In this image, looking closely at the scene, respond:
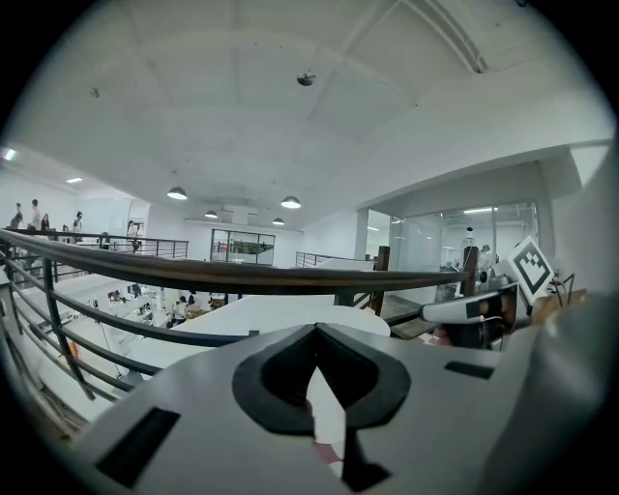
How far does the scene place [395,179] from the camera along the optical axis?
200.9cm

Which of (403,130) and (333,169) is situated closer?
(403,130)

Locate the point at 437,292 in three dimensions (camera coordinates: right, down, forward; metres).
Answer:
(3.062, 1.045, 2.835)

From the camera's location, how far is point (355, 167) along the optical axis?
9.629 ft

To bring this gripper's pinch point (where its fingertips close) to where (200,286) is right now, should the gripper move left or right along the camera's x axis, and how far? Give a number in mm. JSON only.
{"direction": "left", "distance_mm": 292}

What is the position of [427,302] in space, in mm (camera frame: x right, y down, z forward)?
(2788, 1264, 2856)

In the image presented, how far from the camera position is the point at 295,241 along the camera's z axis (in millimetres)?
5647

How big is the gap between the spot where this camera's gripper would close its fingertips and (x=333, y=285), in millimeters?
335

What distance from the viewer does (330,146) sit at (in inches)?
115.05

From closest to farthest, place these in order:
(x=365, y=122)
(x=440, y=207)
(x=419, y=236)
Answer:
1. (x=365, y=122)
2. (x=440, y=207)
3. (x=419, y=236)

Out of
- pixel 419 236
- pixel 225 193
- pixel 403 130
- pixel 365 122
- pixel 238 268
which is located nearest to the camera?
pixel 238 268

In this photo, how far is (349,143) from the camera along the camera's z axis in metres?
2.793

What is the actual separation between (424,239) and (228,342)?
436.9cm

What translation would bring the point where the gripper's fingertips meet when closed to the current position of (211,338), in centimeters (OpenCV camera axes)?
(-30.3, 21.0, 23.0)

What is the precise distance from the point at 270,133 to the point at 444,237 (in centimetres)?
462.9

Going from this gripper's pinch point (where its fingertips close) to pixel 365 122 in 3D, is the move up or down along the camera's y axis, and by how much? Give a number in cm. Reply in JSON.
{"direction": "up", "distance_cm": 251.0}

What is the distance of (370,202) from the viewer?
268.7 cm

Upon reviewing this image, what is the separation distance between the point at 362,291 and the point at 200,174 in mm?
5422

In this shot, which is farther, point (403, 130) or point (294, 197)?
point (294, 197)

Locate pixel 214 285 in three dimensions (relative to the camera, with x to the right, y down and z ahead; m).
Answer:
(-0.248, 0.092, 0.326)

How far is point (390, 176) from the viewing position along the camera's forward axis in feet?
6.852

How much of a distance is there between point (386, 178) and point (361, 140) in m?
1.283

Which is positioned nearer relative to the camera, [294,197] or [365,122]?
[365,122]

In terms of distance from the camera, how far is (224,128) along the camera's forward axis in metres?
2.284

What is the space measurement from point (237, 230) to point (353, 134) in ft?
16.506

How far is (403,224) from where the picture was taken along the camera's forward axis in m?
3.858

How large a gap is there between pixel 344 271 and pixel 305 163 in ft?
12.626
